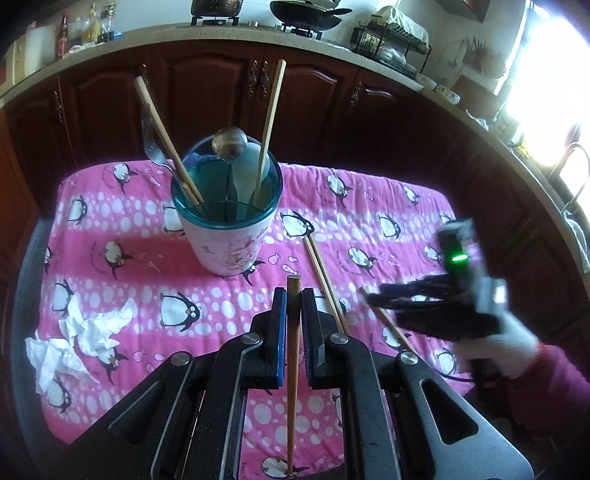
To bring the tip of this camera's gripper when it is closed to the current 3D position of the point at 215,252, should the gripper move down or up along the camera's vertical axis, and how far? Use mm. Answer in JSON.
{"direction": "up", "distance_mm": 23}

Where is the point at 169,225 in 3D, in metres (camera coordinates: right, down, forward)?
(-0.184, -0.024, 0.308)

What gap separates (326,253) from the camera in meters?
0.353

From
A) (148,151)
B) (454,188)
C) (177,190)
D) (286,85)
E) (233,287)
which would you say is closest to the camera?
(148,151)

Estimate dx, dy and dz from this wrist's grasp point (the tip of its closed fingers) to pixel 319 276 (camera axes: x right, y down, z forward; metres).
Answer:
(0.039, 0.014, 0.191)

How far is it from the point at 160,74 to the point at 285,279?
79.7 centimetres

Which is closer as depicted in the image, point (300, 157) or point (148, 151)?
point (148, 151)

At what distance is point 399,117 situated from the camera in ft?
3.147

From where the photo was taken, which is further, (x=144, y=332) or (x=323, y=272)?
(x=323, y=272)

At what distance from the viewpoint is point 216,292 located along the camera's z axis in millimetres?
272

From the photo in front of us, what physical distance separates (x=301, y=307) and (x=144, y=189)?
0.332 meters

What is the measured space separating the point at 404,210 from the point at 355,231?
0.143 m

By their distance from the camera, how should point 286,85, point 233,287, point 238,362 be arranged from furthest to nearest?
1. point 286,85
2. point 233,287
3. point 238,362

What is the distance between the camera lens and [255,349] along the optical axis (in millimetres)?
73

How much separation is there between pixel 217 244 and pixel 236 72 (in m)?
0.738

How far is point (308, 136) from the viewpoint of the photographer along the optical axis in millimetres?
949

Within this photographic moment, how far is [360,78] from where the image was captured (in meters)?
0.749

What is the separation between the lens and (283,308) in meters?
0.099

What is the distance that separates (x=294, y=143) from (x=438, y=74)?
1.258 meters

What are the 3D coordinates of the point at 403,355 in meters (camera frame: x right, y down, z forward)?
(0.039, 0.039, 0.065)

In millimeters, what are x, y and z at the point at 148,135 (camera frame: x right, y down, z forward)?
(-133, -98, 164)

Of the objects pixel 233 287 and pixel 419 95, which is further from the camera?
pixel 419 95

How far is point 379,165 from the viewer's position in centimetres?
122.4

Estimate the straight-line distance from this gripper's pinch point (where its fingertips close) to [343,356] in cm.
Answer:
6.3

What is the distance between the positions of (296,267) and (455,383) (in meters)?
0.337

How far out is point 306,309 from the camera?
9.7cm

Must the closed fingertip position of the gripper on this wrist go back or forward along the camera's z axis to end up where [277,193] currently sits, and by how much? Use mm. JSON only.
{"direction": "forward", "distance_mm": 105}
